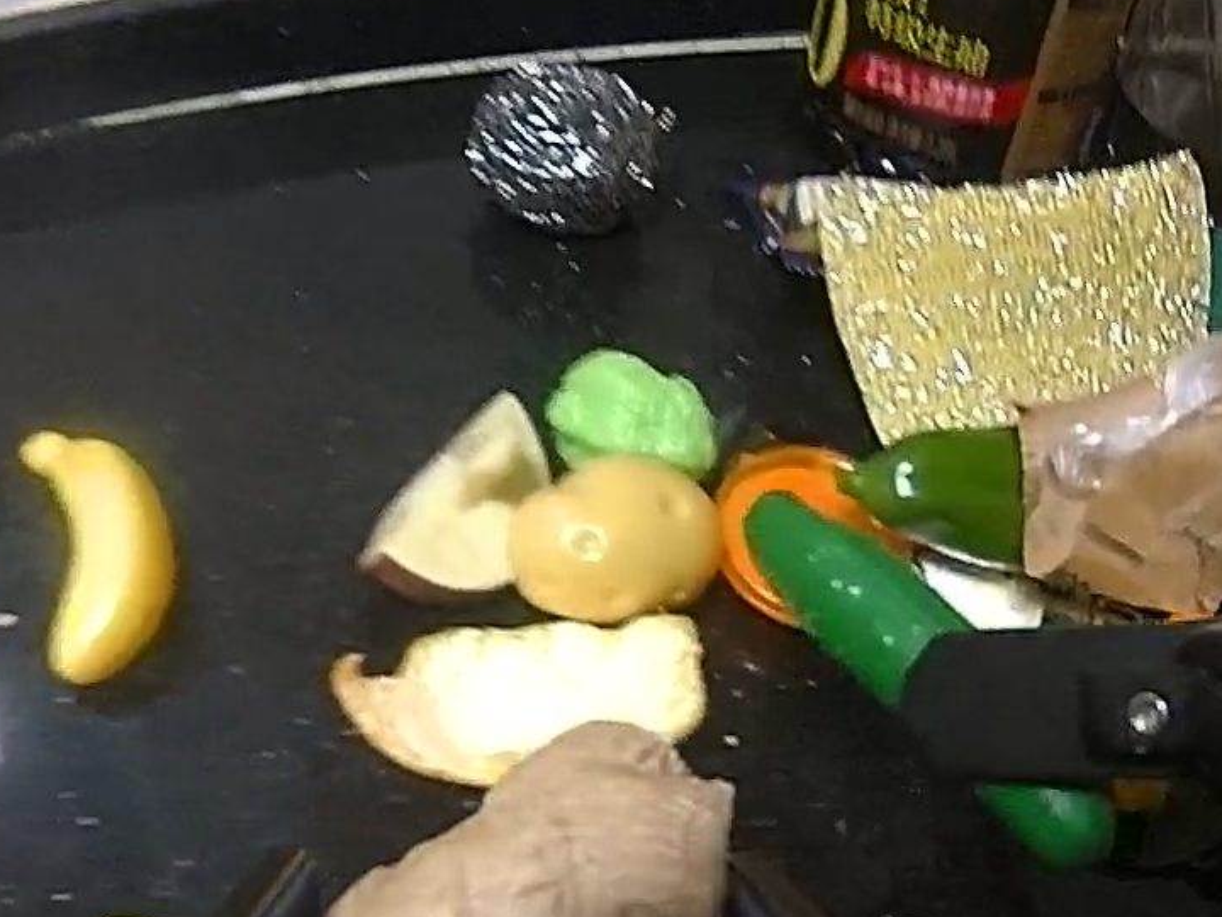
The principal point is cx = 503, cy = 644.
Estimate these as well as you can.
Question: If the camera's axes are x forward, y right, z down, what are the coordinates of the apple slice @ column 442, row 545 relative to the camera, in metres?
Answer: [0.260, -0.014, -0.006]

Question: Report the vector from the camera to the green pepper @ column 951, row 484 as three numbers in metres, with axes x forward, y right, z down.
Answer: [0.259, 0.095, -0.020]

